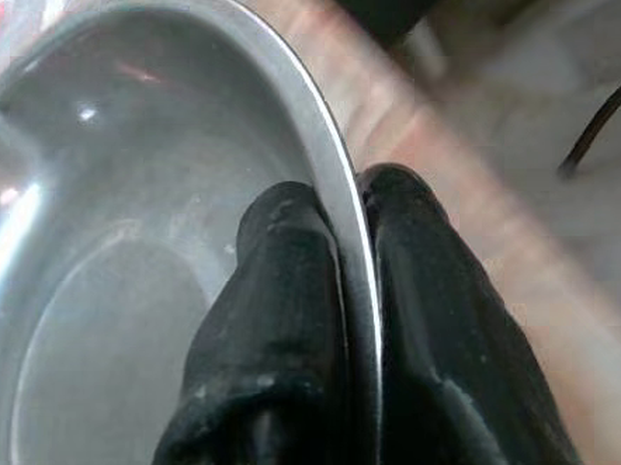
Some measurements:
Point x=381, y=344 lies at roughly 6 centimeters from the camera.
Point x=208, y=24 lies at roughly 11 centimeters from the camera.
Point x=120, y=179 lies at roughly 17 centimeters from the camera.
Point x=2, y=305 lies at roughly 19 centimeters from the camera.
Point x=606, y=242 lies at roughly 86 centimeters from the camera.
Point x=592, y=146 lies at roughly 95 centimeters from the camera.
